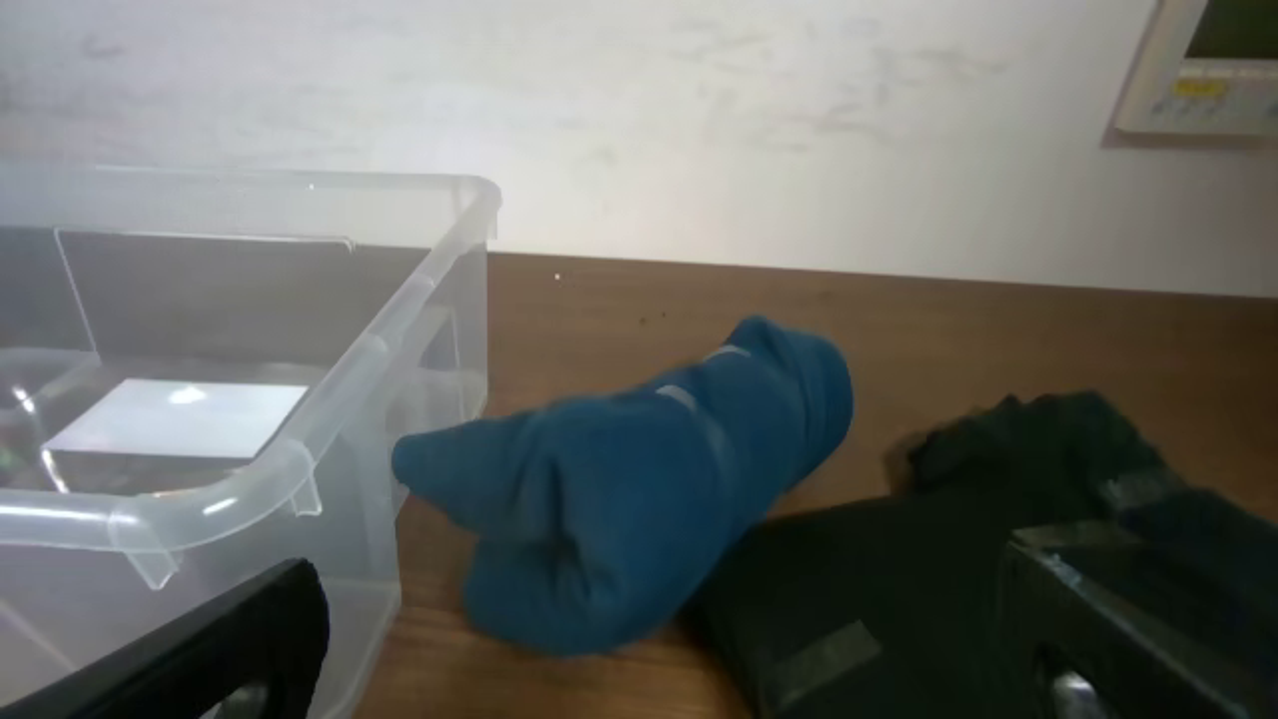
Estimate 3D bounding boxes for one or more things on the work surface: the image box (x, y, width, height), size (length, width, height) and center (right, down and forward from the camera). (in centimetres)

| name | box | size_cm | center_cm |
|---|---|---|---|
| blue cloth | [391, 318, 462, 337] | [20.3, 9.6, 11.2] | [1.9, 5.8, 27.5] |

